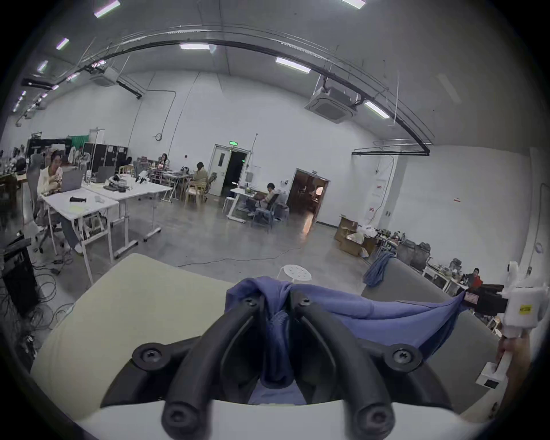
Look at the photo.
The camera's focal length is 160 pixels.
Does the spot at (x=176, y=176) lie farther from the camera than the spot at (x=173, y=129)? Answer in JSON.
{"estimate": false}
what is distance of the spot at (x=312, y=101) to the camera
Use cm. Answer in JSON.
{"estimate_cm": 302}
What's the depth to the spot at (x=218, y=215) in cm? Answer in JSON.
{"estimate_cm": 418}
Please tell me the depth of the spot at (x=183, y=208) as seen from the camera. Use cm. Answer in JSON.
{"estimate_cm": 377}
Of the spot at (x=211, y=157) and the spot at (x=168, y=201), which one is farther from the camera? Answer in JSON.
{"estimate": "spot at (x=211, y=157)"}
